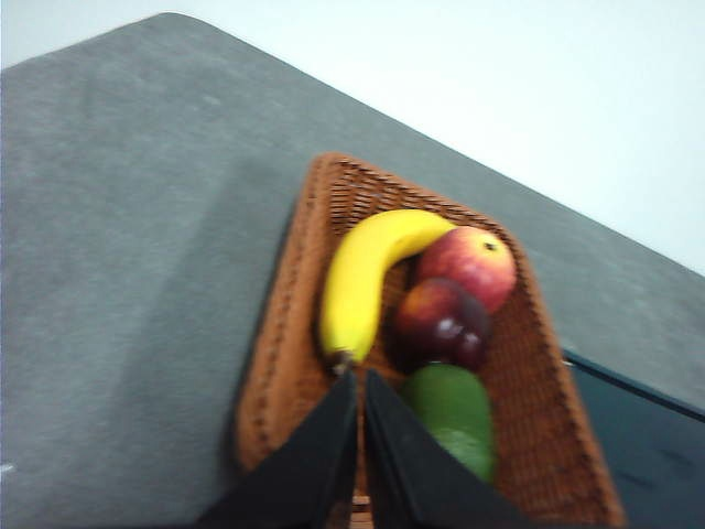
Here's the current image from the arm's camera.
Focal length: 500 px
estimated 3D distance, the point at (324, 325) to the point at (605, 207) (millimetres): 636
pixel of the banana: (369, 270)
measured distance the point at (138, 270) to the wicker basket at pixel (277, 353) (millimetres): 127
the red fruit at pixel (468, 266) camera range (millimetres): 346
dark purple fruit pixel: (443, 322)
